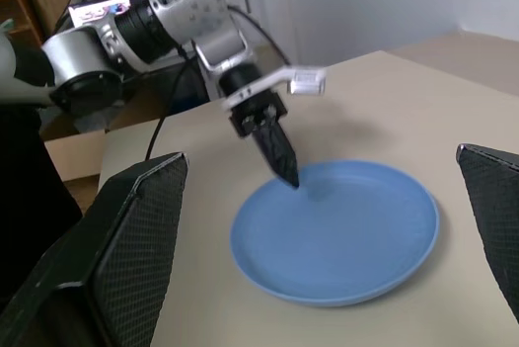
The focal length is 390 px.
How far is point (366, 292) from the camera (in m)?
0.278
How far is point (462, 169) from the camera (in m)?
0.101
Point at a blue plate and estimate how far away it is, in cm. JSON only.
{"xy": [350, 232], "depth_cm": 35.6}
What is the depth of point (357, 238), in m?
0.346
